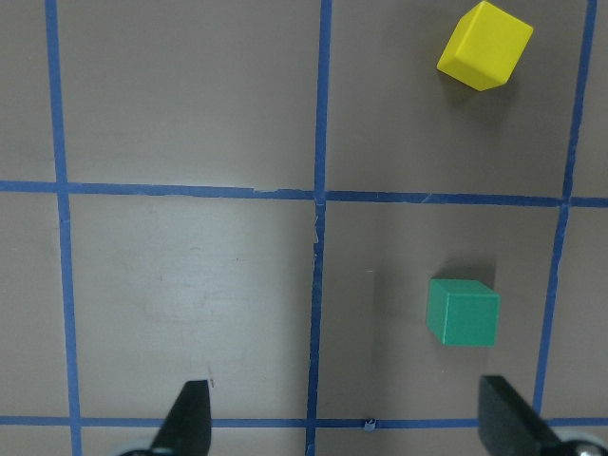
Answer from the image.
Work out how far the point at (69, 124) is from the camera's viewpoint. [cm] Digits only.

40.2

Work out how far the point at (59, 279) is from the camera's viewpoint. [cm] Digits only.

42.7

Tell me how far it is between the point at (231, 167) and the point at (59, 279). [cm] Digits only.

20.1

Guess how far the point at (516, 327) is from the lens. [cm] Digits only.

45.6

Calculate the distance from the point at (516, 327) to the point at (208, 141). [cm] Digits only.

36.3

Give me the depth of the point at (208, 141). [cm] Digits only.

41.0

